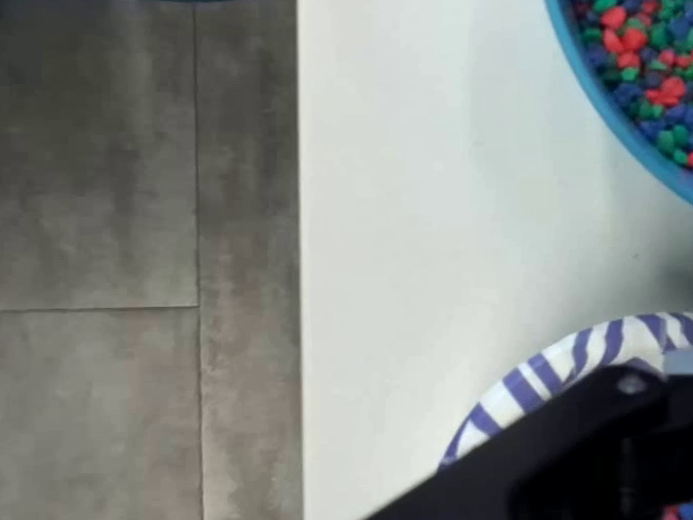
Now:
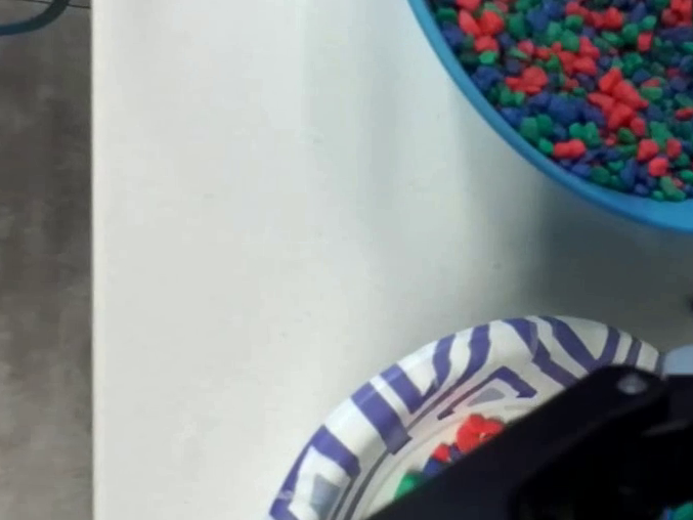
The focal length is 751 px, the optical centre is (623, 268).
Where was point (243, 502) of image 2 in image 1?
[416, 453]
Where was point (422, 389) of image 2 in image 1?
[562, 376]
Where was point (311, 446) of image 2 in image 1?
[469, 420]
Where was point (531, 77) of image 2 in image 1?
[670, 88]
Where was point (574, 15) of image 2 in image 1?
out of view
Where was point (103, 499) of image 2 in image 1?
[311, 444]
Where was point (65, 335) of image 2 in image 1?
[273, 259]
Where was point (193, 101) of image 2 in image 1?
[378, 112]
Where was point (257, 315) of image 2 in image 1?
[428, 298]
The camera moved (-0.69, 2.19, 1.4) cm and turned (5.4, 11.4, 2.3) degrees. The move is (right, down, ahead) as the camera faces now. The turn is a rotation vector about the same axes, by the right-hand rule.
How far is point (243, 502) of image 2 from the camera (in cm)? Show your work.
Match in image 1: (416, 453)
Lens distortion: small
Corrected for the turn = (416, 453) rotated by (-5.4, -11.4, -2.3) degrees = (244, 561)
Parallax in y = 561 − 502 = 59 px
Pixels from centre = 561 − 268 = 293 px
Depth = (focal length × move down − pixels from centre × move ahead) / parallax = (751 × 2.19 − 293 × 1.4) / 59 = (1644.69 − 410.2) / 59 = 1234.49 / 59 = 20.9 cm
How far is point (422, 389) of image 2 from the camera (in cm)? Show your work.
Match in image 1: (562, 376)
Lens distortion: small
Corrected for the turn = (562, 376) rotated by (-5.4, -11.4, -2.3) degrees = (410, 461)
Parallax in y = 461 − 389 = 72 px
Pixels from centre = 461 − 268 = 193 px
Depth = (focal length × move down − pixels from centre × move ahead) / parallax = (751 × 2.19 − 193 × 1.4) / 72 = (1644.69 − 270.2) / 72 = 1374.49 / 72 = 19.1 cm
